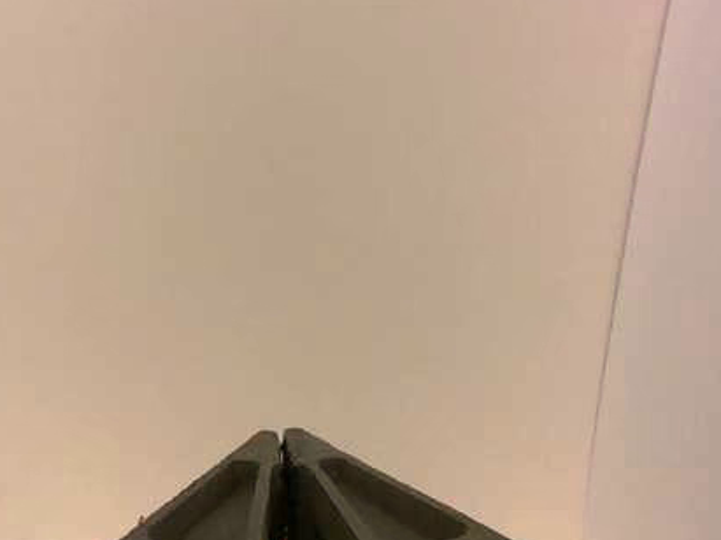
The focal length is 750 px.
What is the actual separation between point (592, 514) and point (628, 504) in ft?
0.20

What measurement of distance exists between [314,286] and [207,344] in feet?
0.31

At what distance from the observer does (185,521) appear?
0.09 metres

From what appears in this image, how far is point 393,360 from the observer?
589 mm

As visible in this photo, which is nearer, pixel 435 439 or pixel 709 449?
pixel 709 449

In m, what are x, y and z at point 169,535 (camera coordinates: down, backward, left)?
(0.032, -0.087, 0.023)

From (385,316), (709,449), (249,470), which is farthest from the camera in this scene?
(385,316)

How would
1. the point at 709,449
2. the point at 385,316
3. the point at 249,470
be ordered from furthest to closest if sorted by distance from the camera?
the point at 385,316 > the point at 709,449 > the point at 249,470

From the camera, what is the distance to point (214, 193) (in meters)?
0.53

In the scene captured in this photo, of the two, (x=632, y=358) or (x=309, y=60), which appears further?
(x=632, y=358)

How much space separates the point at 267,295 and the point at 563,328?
22.9cm

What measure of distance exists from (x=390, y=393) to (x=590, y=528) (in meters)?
0.21

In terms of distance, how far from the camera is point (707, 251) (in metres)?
0.51

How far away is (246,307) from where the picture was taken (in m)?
0.56

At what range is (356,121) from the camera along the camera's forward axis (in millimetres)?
532

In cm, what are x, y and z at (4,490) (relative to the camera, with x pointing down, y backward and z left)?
(18.7, -58.4, 30.1)

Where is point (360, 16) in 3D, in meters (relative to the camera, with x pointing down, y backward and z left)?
(-0.167, -0.513, 0.003)

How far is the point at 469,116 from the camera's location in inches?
21.35

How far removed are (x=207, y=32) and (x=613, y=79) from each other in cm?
27.8

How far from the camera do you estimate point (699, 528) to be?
51.1 centimetres

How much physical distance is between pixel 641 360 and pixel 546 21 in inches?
9.75

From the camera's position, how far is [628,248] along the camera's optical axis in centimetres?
58.8

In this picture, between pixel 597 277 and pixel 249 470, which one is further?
pixel 597 277
